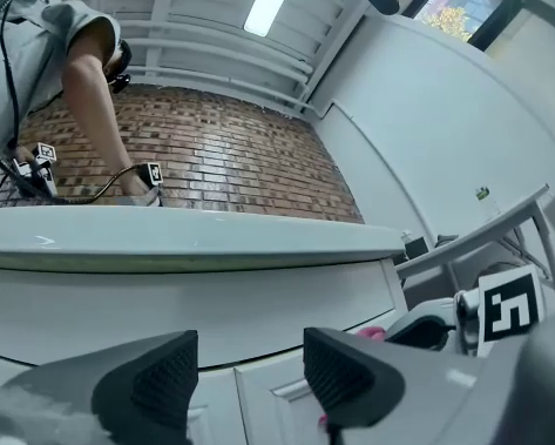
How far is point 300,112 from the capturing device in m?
1.985

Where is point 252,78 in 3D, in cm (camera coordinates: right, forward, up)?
(-20.9, 166.1, 159.2)

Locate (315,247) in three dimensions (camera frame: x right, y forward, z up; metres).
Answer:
(0.042, 0.194, -0.027)

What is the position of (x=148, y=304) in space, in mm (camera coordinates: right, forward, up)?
(-112, 120, -73)

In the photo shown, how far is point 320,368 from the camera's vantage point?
0.067 meters

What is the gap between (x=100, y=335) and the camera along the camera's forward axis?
0.085 metres

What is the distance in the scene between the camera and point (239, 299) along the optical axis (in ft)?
0.540

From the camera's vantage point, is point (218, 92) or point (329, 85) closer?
point (218, 92)

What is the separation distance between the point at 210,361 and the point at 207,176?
2.836 feet

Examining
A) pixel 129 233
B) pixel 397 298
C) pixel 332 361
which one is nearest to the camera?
pixel 332 361

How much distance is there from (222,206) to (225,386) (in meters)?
0.756

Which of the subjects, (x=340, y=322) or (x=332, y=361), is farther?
(x=340, y=322)

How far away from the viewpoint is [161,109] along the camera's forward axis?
38.26 inches

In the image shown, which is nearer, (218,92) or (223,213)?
(223,213)

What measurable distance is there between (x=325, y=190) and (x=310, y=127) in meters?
0.956

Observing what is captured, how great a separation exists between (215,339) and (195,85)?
199.7 centimetres

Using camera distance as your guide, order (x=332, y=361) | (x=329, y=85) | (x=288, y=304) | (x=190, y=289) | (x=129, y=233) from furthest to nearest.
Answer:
(x=329, y=85) > (x=288, y=304) > (x=190, y=289) > (x=129, y=233) > (x=332, y=361)

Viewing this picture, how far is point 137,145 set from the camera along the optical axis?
0.745 m

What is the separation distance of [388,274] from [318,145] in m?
1.587

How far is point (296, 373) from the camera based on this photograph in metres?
0.147

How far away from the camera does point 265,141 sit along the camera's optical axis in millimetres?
1262

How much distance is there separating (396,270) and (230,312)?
1.078 ft

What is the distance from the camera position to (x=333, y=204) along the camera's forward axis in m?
1.241
